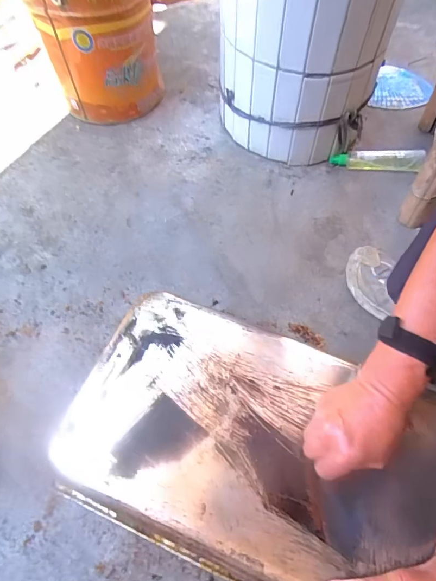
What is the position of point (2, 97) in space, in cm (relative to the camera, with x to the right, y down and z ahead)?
(-105.3, -94.4, 189.5)

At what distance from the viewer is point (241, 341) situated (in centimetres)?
51.5

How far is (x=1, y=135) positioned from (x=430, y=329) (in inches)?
84.53

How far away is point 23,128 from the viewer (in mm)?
1798

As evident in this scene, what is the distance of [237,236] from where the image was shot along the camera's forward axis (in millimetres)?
821

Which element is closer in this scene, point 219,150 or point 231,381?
point 231,381

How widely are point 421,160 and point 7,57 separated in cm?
196.7

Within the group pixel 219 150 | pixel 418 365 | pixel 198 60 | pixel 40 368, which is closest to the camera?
pixel 418 365

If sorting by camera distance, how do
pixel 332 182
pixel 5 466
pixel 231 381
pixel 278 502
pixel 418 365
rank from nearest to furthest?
pixel 418 365 < pixel 278 502 < pixel 231 381 < pixel 5 466 < pixel 332 182

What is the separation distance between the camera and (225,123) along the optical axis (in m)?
0.968

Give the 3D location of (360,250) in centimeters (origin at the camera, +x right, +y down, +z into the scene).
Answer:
(27.6, -7.7, 70.8)

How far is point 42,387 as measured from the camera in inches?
25.65

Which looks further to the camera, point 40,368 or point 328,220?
point 328,220

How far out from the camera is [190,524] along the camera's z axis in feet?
1.307

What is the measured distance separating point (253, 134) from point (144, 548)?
0.858 m

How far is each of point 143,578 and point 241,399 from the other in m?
0.300

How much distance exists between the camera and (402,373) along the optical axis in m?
0.370

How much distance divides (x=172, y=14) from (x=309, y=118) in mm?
838

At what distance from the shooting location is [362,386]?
1.320 ft

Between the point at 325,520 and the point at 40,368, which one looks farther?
the point at 40,368

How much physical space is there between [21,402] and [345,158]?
853mm

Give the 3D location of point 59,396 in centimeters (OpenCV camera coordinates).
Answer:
(-27.3, 18.6, 63.8)

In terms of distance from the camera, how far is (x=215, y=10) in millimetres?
1278
